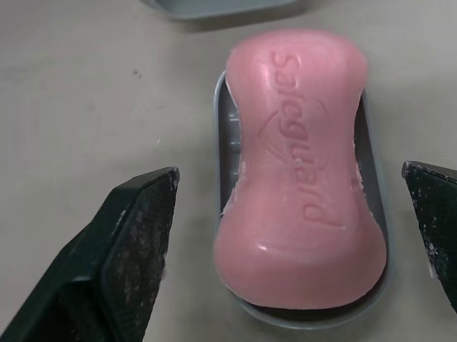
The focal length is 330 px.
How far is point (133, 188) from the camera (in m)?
0.07
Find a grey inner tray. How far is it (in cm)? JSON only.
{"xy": [373, 194], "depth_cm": 11.2}
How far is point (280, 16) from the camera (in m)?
0.15
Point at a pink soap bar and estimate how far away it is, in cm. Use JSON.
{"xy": [297, 194], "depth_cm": 9.0}
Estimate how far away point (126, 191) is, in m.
0.07
